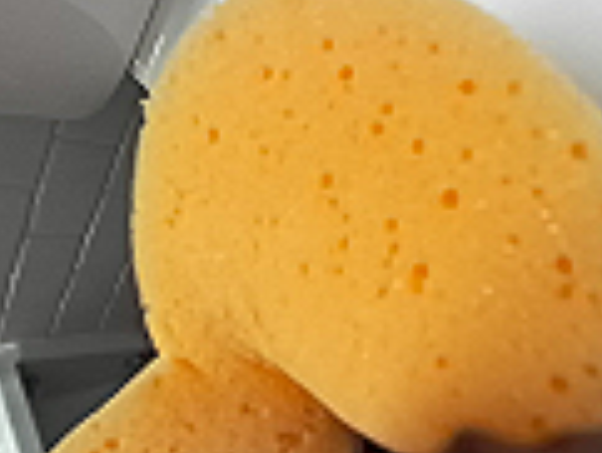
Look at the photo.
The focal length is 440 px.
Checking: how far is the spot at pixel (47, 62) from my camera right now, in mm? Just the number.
337
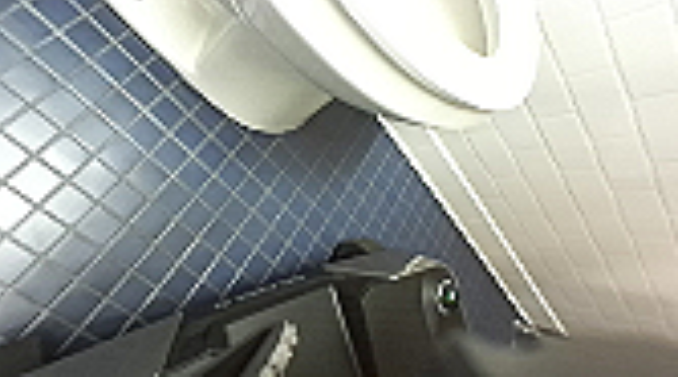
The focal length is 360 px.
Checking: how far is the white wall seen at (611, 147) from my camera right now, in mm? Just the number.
665
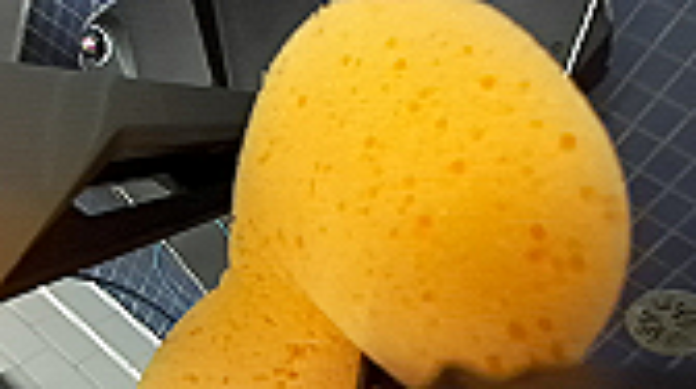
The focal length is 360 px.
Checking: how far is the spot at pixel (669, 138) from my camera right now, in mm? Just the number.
561
